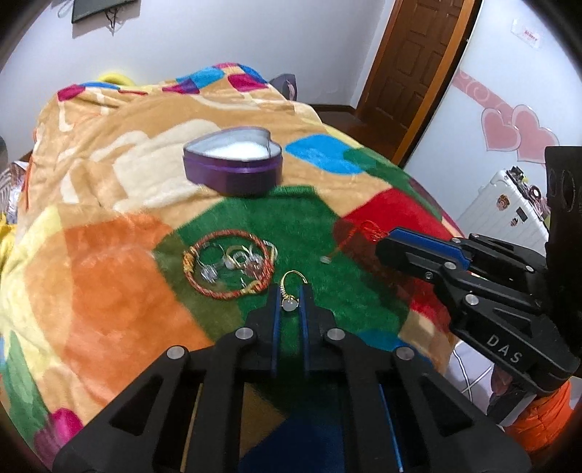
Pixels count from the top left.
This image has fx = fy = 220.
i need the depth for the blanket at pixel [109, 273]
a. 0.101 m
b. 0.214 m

a.

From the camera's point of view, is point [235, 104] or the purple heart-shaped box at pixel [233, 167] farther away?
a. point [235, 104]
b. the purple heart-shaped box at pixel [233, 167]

a.

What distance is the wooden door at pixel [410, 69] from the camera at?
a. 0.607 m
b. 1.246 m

b.

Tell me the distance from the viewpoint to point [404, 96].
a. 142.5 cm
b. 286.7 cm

a.

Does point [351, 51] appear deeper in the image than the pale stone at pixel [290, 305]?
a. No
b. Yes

b.

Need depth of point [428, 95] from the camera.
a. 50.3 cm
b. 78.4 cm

b.

